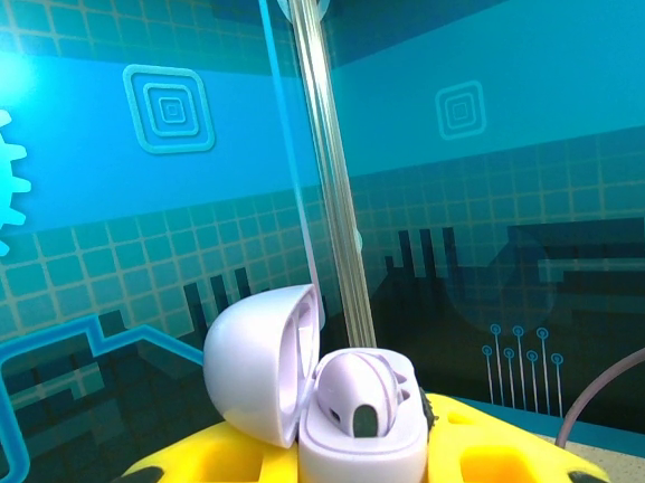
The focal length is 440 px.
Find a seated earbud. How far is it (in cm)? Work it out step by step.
Position in the image: (356, 386)
Edge pixels: (357, 351), (357, 436)
Size in the image = 436 - 351 = 85 px
True size ≈ 1.3 cm
Distance = focal length · true size / size in the image = 440 · 1.3 / 85 = 6.7 cm
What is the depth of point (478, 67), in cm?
61.4
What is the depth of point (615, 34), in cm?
50.5
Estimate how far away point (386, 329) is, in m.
0.846
